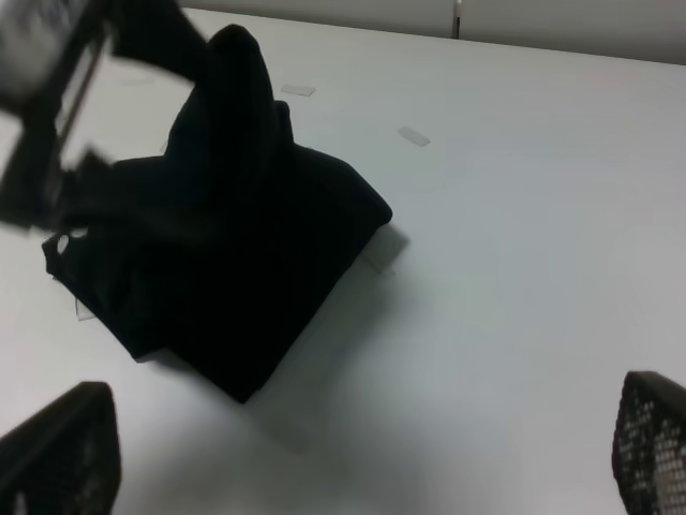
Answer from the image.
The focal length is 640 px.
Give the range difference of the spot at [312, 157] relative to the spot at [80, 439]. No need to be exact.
I'd say 16 inches.
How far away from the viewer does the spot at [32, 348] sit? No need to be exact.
Estimated at 18 inches.
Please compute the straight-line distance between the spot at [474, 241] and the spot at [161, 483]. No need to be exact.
About 11 inches apart.
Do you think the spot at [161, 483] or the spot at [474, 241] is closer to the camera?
The spot at [161, 483] is nearer.
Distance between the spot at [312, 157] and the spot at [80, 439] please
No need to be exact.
Straight line: 16 inches.
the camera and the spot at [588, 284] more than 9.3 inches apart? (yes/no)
yes
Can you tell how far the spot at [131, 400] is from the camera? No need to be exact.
Depth: 17 inches.
